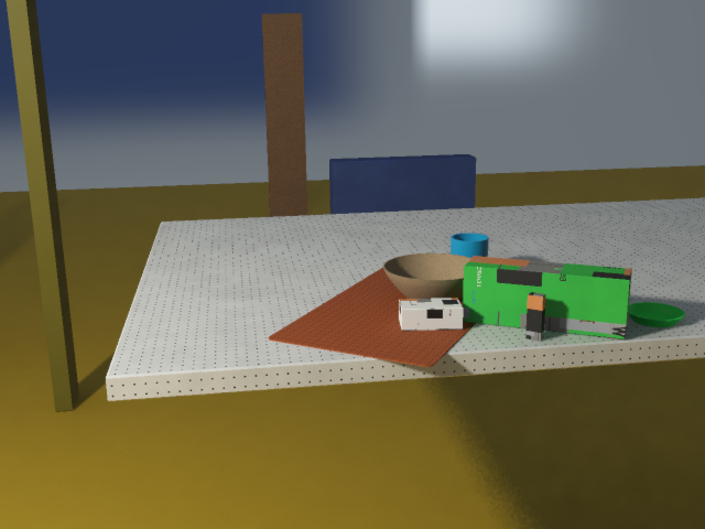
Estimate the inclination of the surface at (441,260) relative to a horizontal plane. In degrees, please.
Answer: ~61 deg
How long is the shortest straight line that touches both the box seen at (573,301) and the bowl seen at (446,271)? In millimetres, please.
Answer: ~6 mm
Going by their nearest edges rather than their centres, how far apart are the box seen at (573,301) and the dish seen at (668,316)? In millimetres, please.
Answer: ~10 mm
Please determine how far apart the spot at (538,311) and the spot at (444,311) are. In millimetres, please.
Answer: ~106 mm
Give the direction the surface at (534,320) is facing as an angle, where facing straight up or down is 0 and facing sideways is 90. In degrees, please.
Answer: ~90 deg
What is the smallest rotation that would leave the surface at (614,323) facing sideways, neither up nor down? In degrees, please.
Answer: ~0 deg
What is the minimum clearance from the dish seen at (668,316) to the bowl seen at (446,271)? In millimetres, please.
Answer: ~176 mm
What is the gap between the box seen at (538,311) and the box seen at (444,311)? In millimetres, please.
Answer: ~73 mm
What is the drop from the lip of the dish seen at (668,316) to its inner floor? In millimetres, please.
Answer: ~9 mm
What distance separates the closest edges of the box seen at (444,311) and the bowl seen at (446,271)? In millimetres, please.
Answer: ~32 mm
